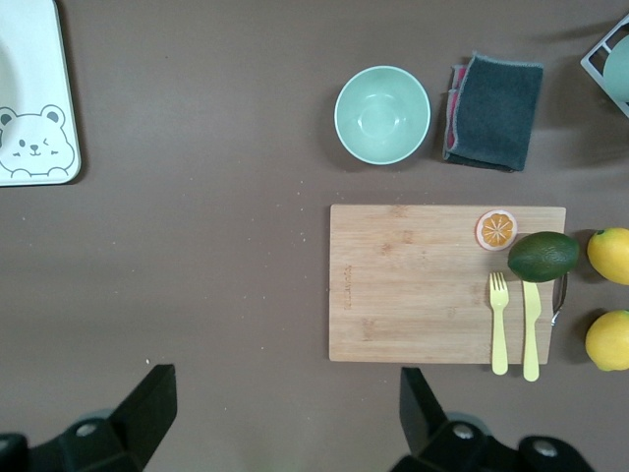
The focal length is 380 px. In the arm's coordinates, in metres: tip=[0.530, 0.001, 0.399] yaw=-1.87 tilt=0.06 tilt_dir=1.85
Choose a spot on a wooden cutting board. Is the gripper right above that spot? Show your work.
Wooden cutting board: at (413, 285)
Where the gripper would land: (321, 237)
Offset right in the picture ≈ 0.133 m
Offset up in the picture ≈ -0.070 m
Picture right, in the arm's axes = (cos(yaw), sin(yaw)) = (cos(-1.87), sin(-1.87)) = (-0.295, -0.956)
Picture up, in the arm's axes = (-sin(yaw), cos(yaw)) = (0.956, -0.295)
Move = offset right * picture right + offset up * picture up = 0.133 * (-0.295, -0.956) + (-0.070) * (0.956, -0.295) = (-0.106, -0.106) m
Goal = tip + move = (0.530, 0.001) + (-0.106, -0.106) = (0.424, -0.105) m
Distance to move = sqrt((-0.106)^2 + (-0.106)^2) = 0.150 m
Lined up (within 0.02 m)? 0.150 >= 0.02, so no
